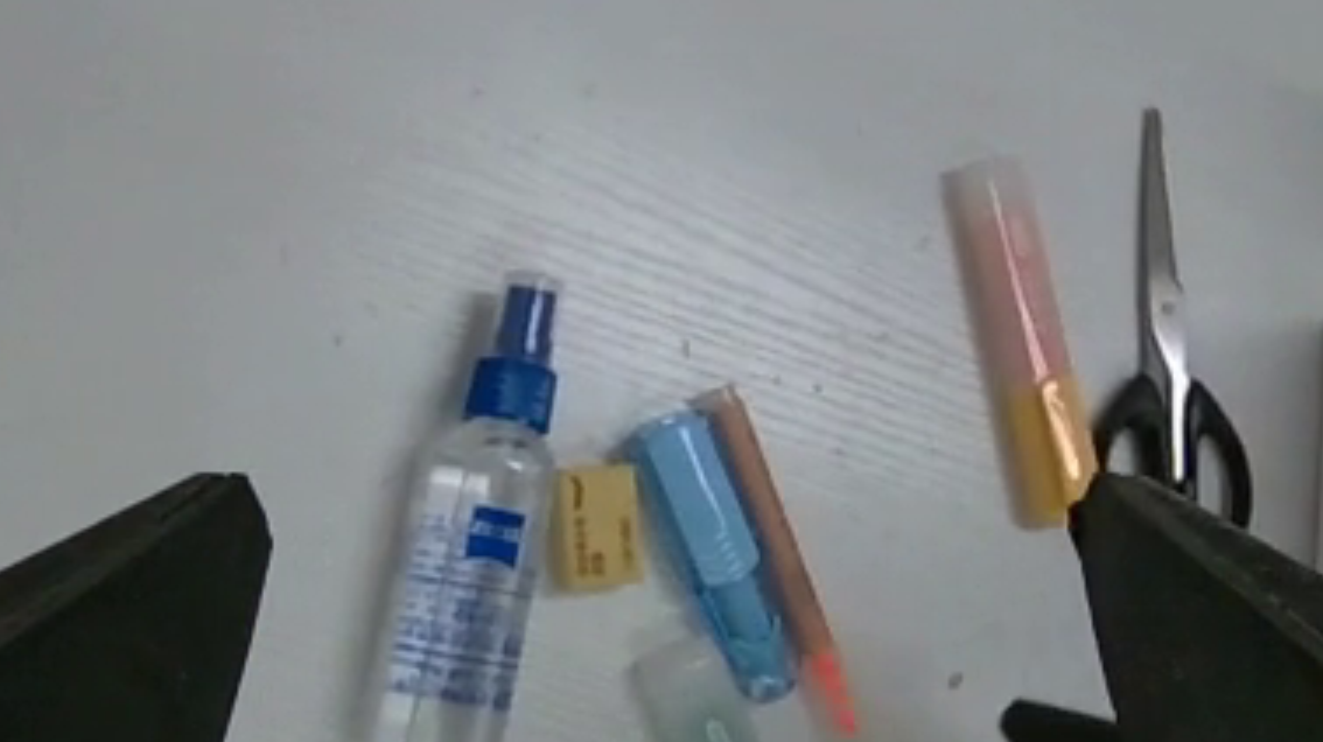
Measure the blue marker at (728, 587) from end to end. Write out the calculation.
True span ≈ 8.4 cm
Endpoints: (660, 418), (772, 697)
Span in pixels = √((772 − 660)² + (697 − 418)²) = 301 px
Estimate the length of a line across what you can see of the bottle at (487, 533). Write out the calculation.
True span ≈ 3.3 cm
Endpoints: (411, 518), (541, 545)
Span in pixels = √((541 − 411)² + (545 − 518)²) = 133 px
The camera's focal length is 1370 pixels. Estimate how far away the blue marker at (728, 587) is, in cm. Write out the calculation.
Depth = focal length × true span ÷ span in pixels = 1370 × 8.4 ÷ 301 = 38.2 cm
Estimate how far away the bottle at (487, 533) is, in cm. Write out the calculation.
Depth = focal length × true span ÷ span in pixels = 1370 × 3.3 ÷ 133 = 34.0 cm
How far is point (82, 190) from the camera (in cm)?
33.8
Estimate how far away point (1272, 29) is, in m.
0.507
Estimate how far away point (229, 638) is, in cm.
14.1
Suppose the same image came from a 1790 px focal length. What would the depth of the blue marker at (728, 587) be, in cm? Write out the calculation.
Depth = focal length × true span ÷ span in pixels = 1790 × 8.4 ÷ 301 = 50.0 cm
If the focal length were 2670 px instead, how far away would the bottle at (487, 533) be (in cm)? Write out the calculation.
Depth = focal length × true span ÷ span in pixels = 2670 × 3.3 ÷ 133 = 66.2 cm
